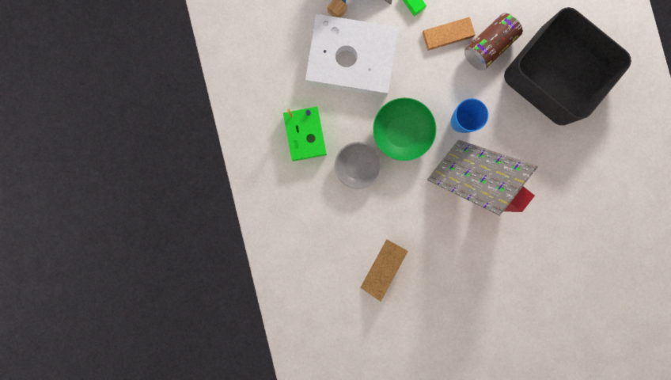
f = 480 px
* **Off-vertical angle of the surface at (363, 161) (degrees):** 89°
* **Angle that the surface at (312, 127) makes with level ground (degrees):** 0°
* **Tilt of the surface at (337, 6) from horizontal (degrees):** 0°
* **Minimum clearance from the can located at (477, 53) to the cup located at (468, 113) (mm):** 89 millimetres
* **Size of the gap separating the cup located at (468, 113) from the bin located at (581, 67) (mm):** 105 millimetres
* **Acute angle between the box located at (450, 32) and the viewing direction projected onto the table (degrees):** 74°
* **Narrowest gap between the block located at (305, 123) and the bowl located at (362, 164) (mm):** 22 millimetres
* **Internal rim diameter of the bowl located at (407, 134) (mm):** 137 millimetres
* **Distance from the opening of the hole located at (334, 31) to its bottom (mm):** 5 millimetres
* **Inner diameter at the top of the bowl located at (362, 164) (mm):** 100 millimetres
